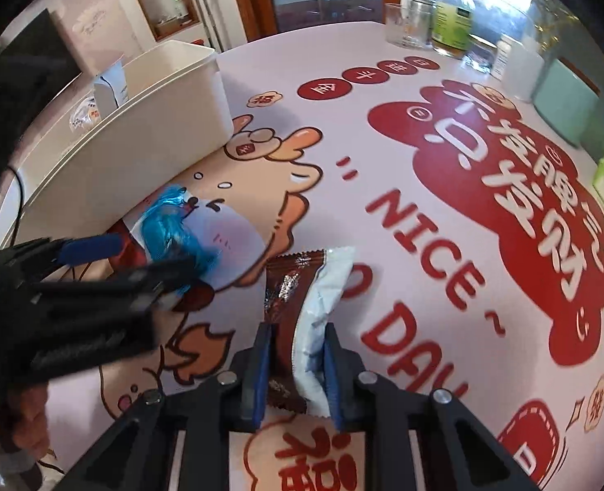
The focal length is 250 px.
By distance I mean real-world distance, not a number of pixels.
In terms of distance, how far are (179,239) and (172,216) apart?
0.78 inches

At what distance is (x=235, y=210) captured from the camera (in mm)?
172

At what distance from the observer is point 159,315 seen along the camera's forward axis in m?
0.142

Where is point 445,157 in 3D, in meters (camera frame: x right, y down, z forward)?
(0.122, -0.077, 0.179)

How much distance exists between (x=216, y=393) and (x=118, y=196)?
0.183 metres

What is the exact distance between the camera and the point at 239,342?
13.0 cm

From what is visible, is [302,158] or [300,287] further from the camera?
[302,158]

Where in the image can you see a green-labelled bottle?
[451,23]

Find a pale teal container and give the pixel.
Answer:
(564, 103)

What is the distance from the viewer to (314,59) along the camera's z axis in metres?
0.294

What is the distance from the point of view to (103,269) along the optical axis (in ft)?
0.539

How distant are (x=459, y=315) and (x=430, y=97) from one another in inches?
9.63

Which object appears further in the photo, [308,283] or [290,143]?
[290,143]

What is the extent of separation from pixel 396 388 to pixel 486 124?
293 mm

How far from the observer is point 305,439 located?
10.2 cm

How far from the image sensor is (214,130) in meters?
0.175

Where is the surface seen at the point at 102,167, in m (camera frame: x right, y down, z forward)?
(-0.147, -0.062, 0.136)

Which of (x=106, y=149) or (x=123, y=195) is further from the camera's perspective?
(x=123, y=195)

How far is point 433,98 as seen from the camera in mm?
226
